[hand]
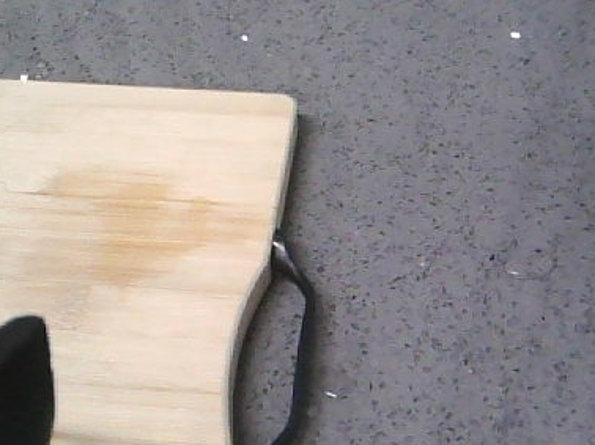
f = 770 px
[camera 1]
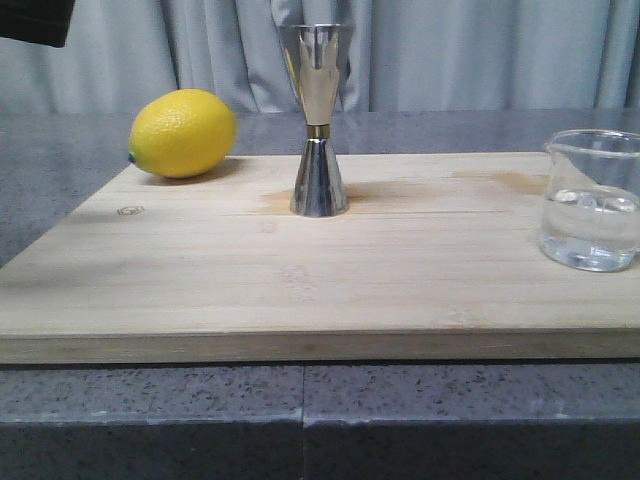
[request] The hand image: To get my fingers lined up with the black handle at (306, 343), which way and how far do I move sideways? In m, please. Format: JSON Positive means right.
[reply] {"right_m": -0.011}
